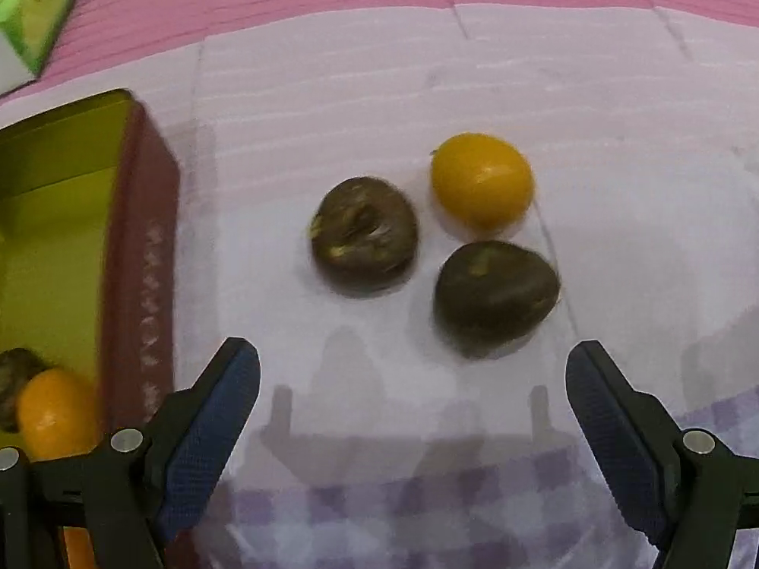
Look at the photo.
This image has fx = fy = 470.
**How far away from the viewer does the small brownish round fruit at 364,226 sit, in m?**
The camera is 0.162 meters from the small brownish round fruit at 364,226.

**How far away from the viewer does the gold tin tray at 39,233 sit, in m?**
The camera is 0.186 meters from the gold tin tray at 39,233.

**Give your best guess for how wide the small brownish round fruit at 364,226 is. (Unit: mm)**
Around 39 millimeters across.

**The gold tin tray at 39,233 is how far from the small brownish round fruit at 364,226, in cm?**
17.8 centimeters

